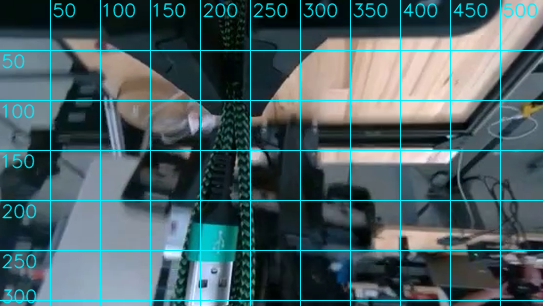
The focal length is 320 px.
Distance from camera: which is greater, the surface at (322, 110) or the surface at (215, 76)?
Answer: The surface at (322, 110).
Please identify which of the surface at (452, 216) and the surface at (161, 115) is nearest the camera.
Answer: The surface at (161, 115).
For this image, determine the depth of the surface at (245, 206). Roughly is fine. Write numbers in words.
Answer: Ninety-eight millimetres.
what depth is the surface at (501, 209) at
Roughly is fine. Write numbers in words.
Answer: One thousand seven hundred twenty-four millimetres.
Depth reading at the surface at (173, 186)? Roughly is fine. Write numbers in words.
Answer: Two hundred thirty-six millimetres.
